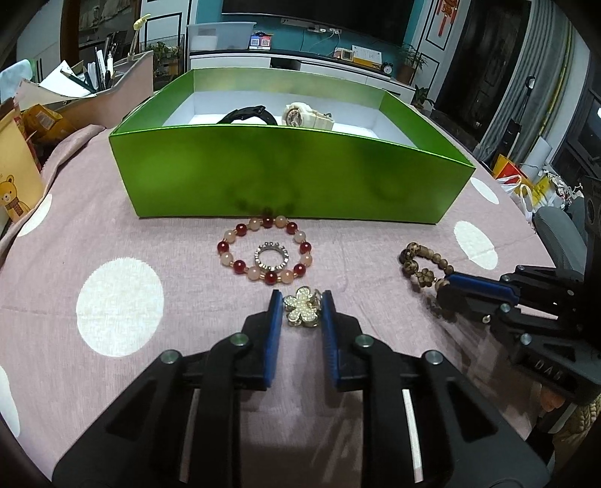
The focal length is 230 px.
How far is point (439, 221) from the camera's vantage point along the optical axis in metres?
0.211

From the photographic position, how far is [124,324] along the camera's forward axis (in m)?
0.100

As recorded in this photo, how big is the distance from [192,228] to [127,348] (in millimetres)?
95

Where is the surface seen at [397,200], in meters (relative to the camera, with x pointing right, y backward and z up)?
(0.077, -0.170, 0.030)

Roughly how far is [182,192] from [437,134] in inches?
9.42

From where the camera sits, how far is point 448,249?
0.188 meters

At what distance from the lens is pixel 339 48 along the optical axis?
1537 mm

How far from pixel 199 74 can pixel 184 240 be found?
234 millimetres

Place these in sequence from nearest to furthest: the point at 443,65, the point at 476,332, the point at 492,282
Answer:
1. the point at 492,282
2. the point at 476,332
3. the point at 443,65

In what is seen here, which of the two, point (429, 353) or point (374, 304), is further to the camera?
point (374, 304)

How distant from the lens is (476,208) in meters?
0.254

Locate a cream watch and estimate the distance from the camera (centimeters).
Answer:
(306, 116), 23.1 centimeters

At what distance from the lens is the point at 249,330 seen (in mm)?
89

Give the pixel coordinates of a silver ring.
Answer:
(271,256)

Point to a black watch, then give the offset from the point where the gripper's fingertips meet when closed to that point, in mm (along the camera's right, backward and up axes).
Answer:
[248,115], offset (-40, -28, 130)

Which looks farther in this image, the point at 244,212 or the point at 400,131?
the point at 400,131

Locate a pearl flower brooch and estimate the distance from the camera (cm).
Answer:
(302,311), 12.5 cm

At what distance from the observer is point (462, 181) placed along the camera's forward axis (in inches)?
6.24

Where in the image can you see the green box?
[286, 173]

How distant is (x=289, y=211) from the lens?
0.168m

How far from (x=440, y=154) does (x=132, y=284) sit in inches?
11.13

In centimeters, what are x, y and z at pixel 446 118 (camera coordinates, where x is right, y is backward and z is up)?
(177.4, -210.7, 144.3)
